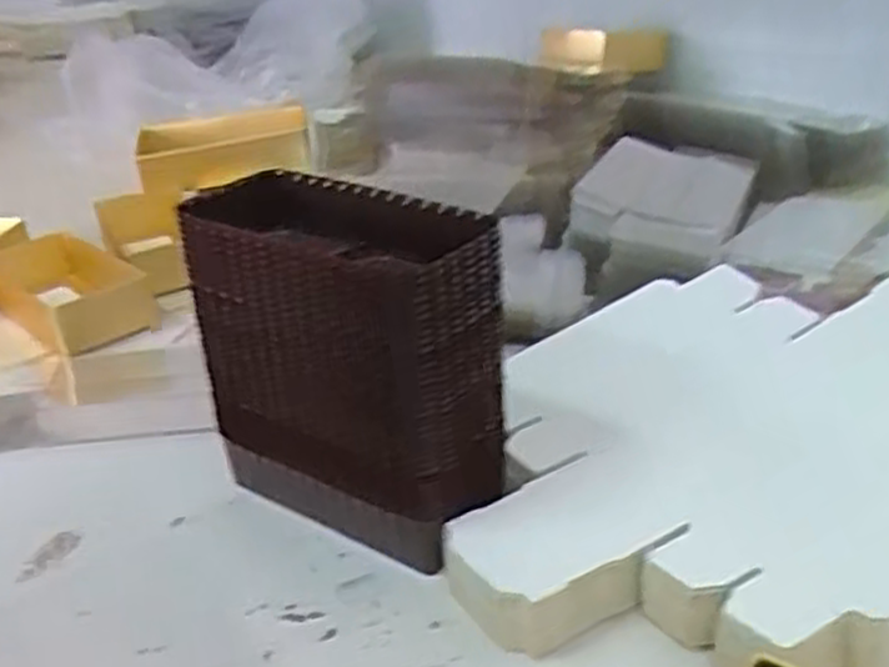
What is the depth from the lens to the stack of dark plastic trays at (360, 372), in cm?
35.0
